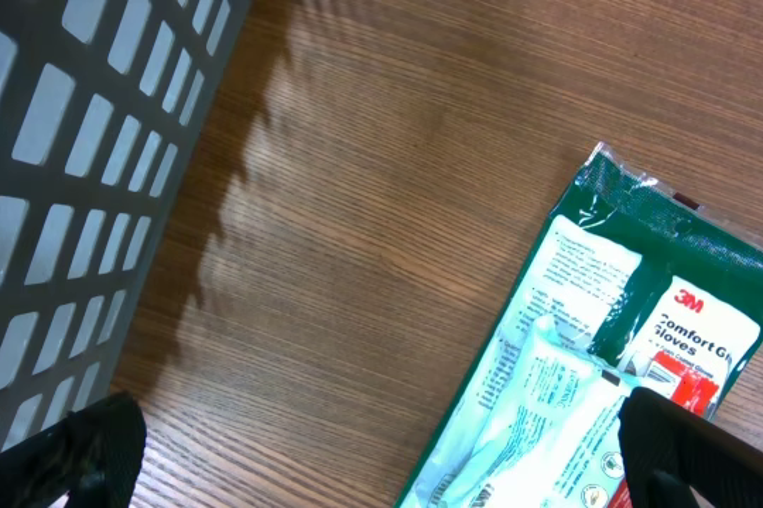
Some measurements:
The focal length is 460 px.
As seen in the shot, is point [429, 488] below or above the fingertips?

below

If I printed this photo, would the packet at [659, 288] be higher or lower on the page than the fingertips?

higher

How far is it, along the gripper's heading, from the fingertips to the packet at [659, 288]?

approximately 14.8 cm

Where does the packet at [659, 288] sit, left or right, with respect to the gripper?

right

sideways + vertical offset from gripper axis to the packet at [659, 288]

right: 15.3 cm / down: 5.5 cm

